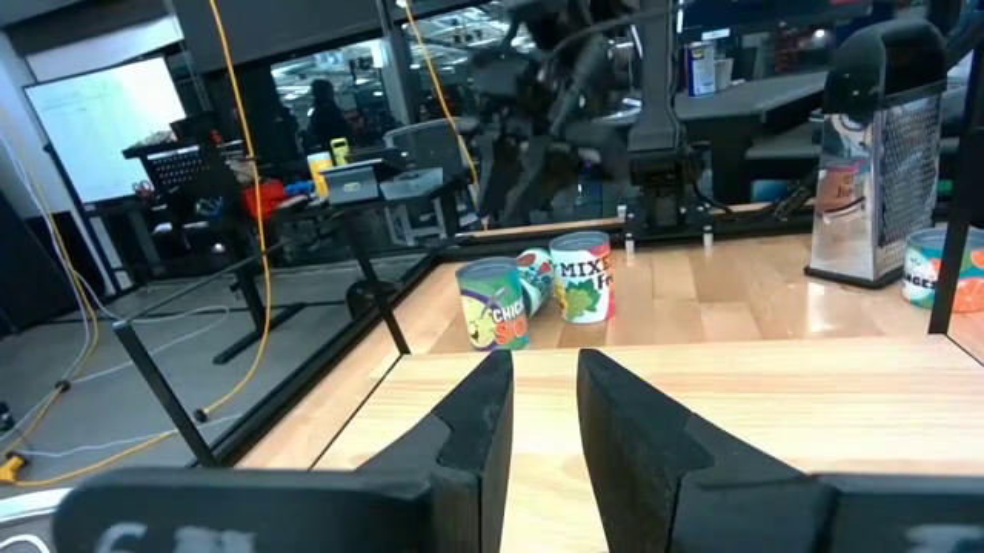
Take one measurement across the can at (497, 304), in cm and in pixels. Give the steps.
Actual size ≈ 6.2 cm
Edge pixels: (463, 311), (523, 300)
Apparent size = √((523 - 463)² + (311 - 300)²) = 61 px
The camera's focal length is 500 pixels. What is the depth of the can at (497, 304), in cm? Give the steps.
Depth = focal length × actual size / apparent size = 500 × 6.2 / 61 = 50.8 cm
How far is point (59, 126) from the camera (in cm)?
347.4
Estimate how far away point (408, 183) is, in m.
2.10
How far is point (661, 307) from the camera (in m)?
0.54
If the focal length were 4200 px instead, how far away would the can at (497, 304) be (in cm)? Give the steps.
Depth = focal length × actual size / apparent size = 4200 × 6.2 / 61 = 426.9 cm
